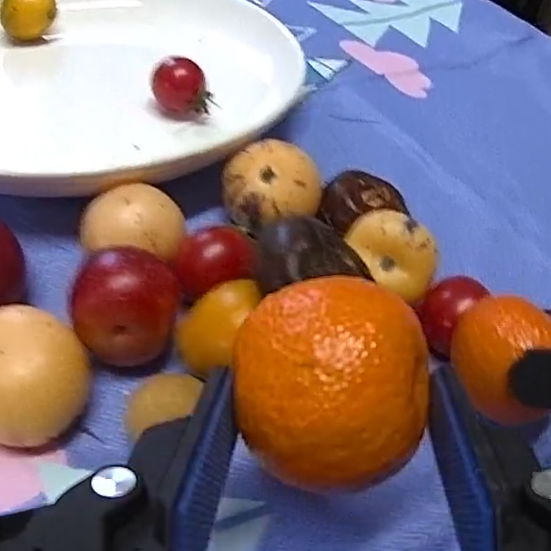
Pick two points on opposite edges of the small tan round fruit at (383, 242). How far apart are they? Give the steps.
True size ≈ 3.7 cm
Edges: (354, 223), (433, 275)
Size in the image = √((433 - 354)² + (275 - 223)²) = 95 px
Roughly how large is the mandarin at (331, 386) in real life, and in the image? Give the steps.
True size ≈ 4.2 cm
Edges: (327, 277), (335, 489)
Size in the image = √((335 - 327)² + (489 - 277)²) = 212 px
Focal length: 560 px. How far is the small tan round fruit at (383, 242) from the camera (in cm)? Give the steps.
Depth = focal length × true size / size in the image = 560 × 3.7 / 95 = 21.8 cm
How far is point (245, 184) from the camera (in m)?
0.228
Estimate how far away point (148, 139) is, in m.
0.269
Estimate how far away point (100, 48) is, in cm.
33.3
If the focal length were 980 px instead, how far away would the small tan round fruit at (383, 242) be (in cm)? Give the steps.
Depth = focal length × true size / size in the image = 980 × 3.7 / 95 = 38.2 cm
